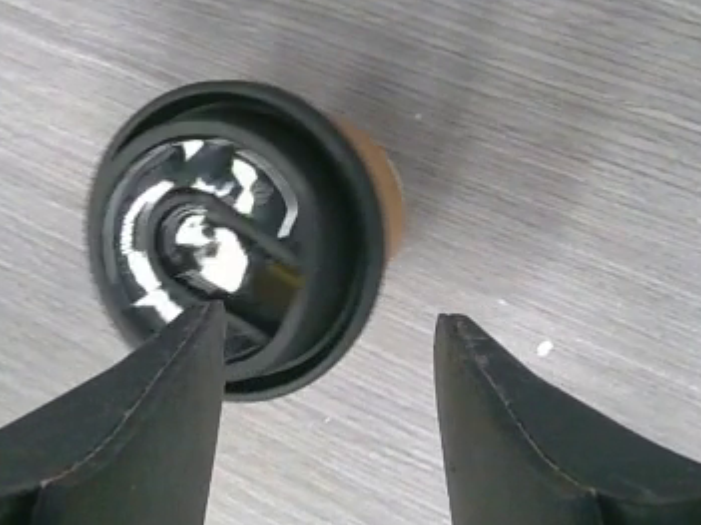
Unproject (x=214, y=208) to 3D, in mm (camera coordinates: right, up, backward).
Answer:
(-35, 14, -201)

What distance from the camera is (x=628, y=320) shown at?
0.907 ft

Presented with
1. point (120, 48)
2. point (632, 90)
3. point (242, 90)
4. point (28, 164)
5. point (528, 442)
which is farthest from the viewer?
point (28, 164)

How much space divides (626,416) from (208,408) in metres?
0.197

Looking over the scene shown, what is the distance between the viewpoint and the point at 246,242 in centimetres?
20.1

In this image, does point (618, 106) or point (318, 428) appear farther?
point (318, 428)

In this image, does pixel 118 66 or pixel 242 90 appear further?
pixel 118 66

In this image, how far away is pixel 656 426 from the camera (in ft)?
0.922

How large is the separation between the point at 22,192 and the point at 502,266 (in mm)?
209

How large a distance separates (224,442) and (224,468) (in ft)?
0.039

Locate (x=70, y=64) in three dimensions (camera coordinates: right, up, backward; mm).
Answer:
(-116, 82, -320)

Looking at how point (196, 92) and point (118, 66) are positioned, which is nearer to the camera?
point (196, 92)

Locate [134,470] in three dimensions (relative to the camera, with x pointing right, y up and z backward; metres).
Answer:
(-0.024, -0.023, -0.086)

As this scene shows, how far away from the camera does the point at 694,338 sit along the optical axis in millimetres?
271

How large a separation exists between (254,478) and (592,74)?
8.25 inches

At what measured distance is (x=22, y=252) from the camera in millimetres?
346

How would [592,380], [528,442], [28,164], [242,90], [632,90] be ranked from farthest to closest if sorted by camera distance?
1. [28,164]
2. [592,380]
3. [632,90]
4. [242,90]
5. [528,442]

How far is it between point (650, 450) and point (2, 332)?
0.334 m

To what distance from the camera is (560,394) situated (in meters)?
0.100

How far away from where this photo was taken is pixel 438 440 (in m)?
0.306

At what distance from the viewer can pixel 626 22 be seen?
258mm

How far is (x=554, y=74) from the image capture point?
267mm

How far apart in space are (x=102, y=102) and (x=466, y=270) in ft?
0.536
